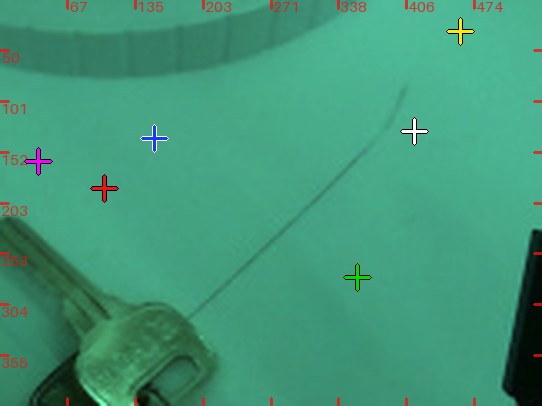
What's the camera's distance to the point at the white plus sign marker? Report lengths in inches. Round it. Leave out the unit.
6
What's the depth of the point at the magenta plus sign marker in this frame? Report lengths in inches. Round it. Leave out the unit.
6
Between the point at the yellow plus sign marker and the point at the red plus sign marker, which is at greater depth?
point at the yellow plus sign marker
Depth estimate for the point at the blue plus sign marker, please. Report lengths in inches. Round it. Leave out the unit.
6
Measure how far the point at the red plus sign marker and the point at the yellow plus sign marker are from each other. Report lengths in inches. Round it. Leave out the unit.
3
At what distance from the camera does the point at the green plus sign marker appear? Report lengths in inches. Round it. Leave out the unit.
6
